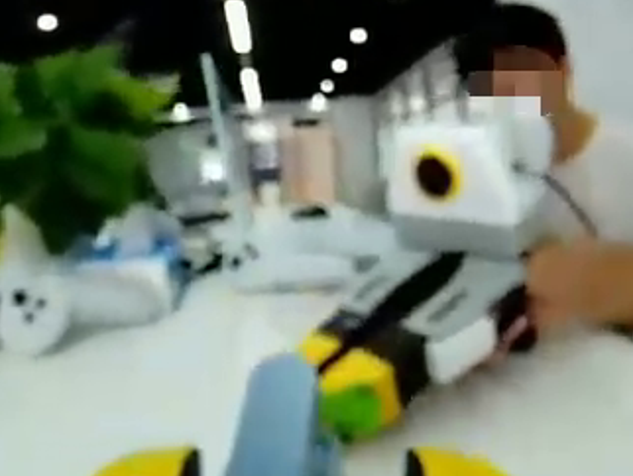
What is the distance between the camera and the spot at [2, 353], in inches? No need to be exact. Approximately 10 inches.
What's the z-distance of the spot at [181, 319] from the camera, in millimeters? Approximately 337 millimeters.
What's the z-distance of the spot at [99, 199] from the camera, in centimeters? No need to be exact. Approximately 33 centimeters.
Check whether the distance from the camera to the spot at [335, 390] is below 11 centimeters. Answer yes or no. No.
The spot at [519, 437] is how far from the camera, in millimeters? Approximately 150 millimeters.
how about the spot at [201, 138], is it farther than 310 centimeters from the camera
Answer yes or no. Yes.
